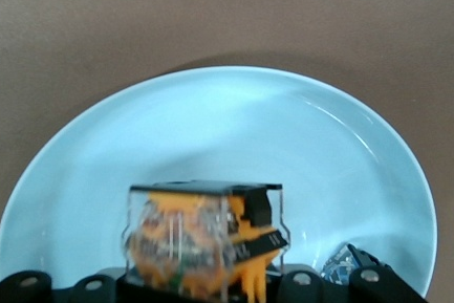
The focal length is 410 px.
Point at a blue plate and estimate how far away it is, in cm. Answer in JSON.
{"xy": [220, 123], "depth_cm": 16.6}
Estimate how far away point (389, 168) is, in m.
0.17
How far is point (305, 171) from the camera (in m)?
0.18
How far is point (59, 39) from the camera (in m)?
0.15
